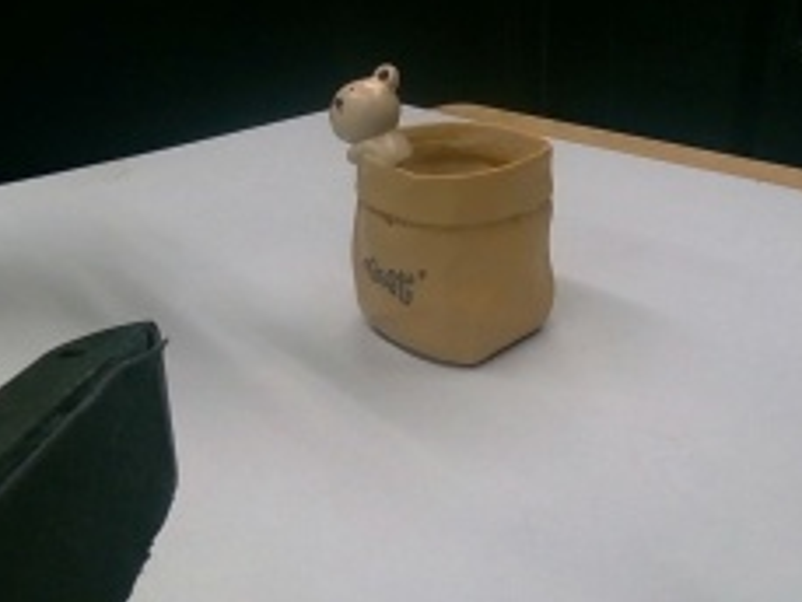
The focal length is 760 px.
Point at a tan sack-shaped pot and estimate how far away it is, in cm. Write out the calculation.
Position in the image: (453, 271)
Edge pixels: (355, 243), (548, 243)
Apparent span = 548 - 355 = 193 px
Actual span ~ 7.6 cm
Depth = focal length * actual span / apparent span = 760 * 7.6 / 193 = 29.9 cm
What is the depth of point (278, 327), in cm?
33.8
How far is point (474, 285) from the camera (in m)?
0.281
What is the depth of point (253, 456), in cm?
25.5
